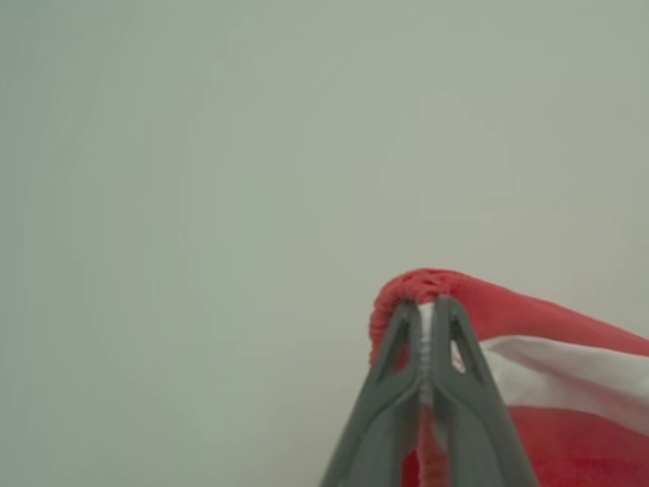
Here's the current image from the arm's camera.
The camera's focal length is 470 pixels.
How far off is the pale wall at <189, 176> from whoever took this picture? Measure in millimeters.
296 millimetres
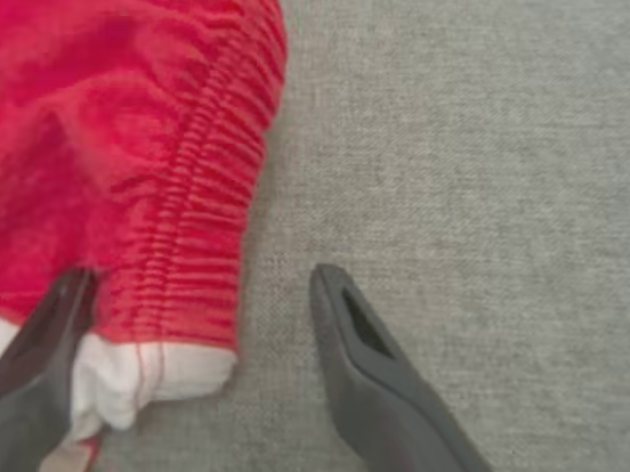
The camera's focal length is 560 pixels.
How far off is the spot at pixel <70, 114> from whoever took this picture? Measure in millimeters.
96 millimetres
